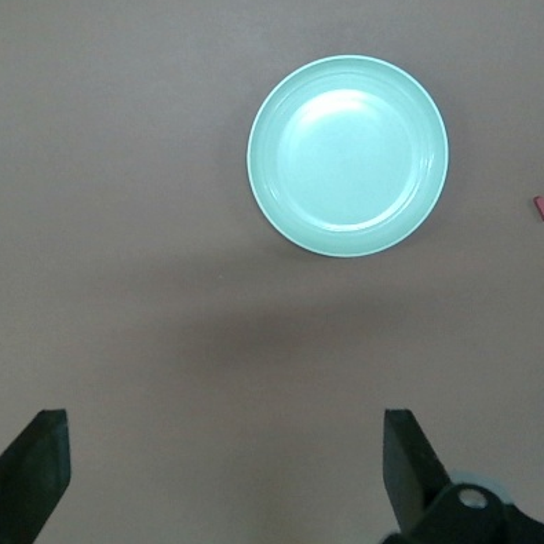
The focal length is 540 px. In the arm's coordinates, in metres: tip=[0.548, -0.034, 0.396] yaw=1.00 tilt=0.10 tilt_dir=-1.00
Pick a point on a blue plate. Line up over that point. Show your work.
Blue plate: pixel (347, 143)
Spot straight below the gripper: (267, 213)
Offset right in the picture ≈ 0.082 m
Offset up in the picture ≈ 0.066 m
Picture right, in the arm's axes = (cos(yaw), sin(yaw)) = (cos(1.00), sin(1.00)) = (0.540, 0.841)
Picture up, in the arm's axes = (-sin(yaw), cos(yaw)) = (-0.841, 0.540)
Move = offset right * picture right + offset up * picture up = 0.082 * (0.540, 0.841) + 0.066 * (-0.841, 0.540) = (-0.011, 0.105) m
New position = tip + move = (0.548, -0.034) + (-0.011, 0.105) = (0.537, 0.071) m
Distance to move = sqrt((-0.011)^2 + 0.105^2) = 0.106 m
Already lined up (within 0.02 m)? 0.106 >= 0.02, so no
